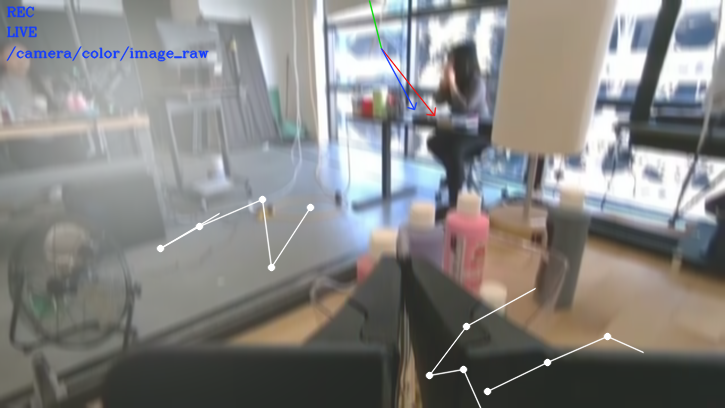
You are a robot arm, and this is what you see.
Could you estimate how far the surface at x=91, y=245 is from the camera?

~1.51 m

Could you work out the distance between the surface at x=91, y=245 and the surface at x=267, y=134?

~3.63 m

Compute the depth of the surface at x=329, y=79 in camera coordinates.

~4.95 m

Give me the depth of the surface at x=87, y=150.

~2.72 m

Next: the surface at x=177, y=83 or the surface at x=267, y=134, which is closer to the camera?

The surface at x=177, y=83

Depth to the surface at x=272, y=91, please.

~5.09 m

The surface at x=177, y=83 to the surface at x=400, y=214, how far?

~2.18 m

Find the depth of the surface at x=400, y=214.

~2.95 m

